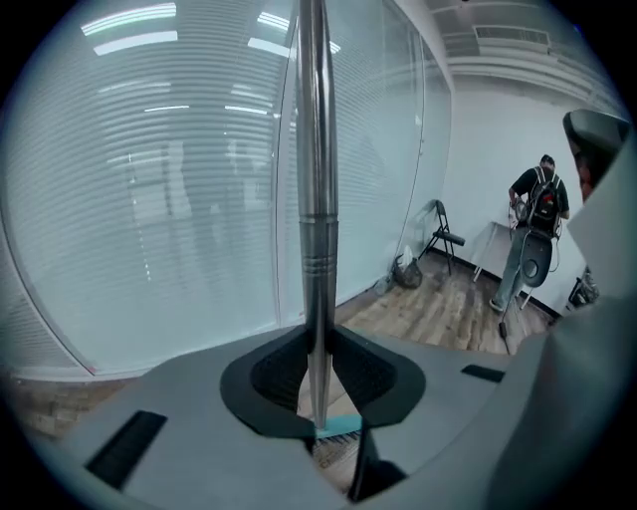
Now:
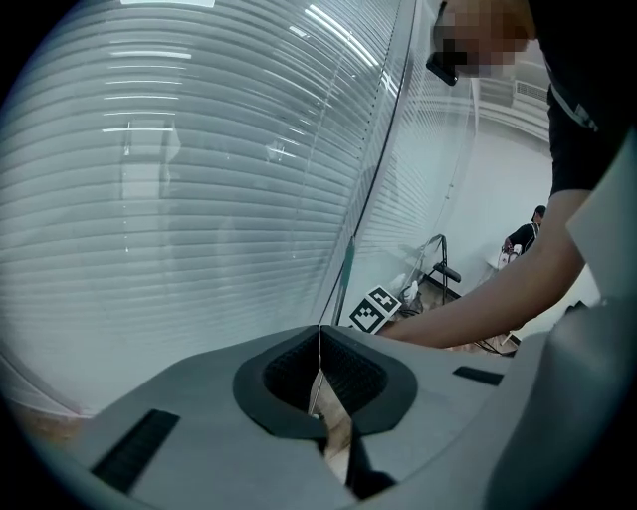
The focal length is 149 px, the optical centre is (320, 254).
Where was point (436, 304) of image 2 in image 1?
[442, 273]
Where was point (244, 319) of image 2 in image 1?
[204, 265]
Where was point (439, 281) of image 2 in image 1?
[442, 249]
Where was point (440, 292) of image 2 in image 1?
[445, 261]
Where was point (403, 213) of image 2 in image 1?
[349, 166]
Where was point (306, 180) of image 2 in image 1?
[224, 151]
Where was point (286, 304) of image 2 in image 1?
[239, 254]
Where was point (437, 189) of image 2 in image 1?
[398, 144]
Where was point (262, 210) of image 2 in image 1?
[198, 175]
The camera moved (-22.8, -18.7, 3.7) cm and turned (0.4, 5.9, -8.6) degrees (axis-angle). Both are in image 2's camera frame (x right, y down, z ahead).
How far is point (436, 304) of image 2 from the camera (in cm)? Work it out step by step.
Match in image 1: (442, 273)
Lens distortion: too large to triangulate
Depth by eye ≈ 149.4 cm
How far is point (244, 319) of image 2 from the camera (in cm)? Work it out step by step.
Match in image 1: (204, 265)
Lens distortion: too large to triangulate
Depth by eye ≈ 34.3 cm
